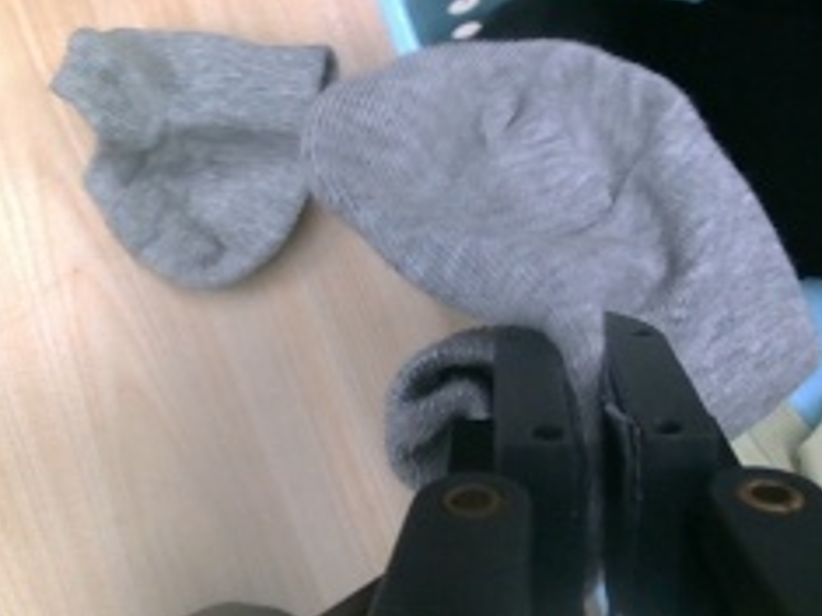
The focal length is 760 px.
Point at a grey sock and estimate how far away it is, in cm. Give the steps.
Location: (190, 99)
Opposite edges: (166, 276), (195, 32)
Size in the image = sqrt((195 - 166)^2 + (276 - 32)^2) = 246 px
True size ≈ 8.0 cm
Distance = focal length * true size / size in the image = 760 * 8.0 / 246 = 24.7 cm
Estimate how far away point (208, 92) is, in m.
0.240
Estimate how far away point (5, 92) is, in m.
0.268
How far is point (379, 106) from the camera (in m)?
0.118
